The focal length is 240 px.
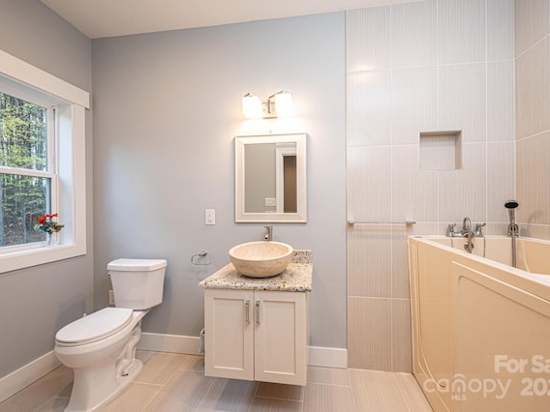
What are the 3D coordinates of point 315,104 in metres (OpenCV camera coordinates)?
(0.31, -0.76, 1.75)

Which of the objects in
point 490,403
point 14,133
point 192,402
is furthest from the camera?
point 14,133

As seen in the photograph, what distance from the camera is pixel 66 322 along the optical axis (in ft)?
6.14

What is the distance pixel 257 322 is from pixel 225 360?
291mm

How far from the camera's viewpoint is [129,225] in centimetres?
204

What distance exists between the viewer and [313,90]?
5.74 ft

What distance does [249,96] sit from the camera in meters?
1.74

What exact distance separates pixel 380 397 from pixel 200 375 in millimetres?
1190

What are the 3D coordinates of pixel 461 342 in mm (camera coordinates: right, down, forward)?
(867, 636, 1055)

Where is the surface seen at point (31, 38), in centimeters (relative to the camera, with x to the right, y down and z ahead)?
(-166, -115, 168)

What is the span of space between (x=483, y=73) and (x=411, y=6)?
2.23 feet

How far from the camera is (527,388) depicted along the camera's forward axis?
2.31 feet

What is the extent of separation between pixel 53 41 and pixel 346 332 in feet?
10.0

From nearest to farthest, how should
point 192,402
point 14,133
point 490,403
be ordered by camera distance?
1. point 490,403
2. point 192,402
3. point 14,133

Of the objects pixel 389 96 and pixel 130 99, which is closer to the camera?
pixel 389 96

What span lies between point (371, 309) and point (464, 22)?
209 centimetres

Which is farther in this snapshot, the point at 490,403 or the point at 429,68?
the point at 429,68

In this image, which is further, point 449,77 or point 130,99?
point 130,99

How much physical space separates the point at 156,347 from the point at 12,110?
203cm

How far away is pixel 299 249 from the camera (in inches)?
70.0

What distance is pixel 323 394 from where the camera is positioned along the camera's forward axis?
146 cm

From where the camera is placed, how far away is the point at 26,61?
65.0 inches

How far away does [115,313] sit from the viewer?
63.3 inches
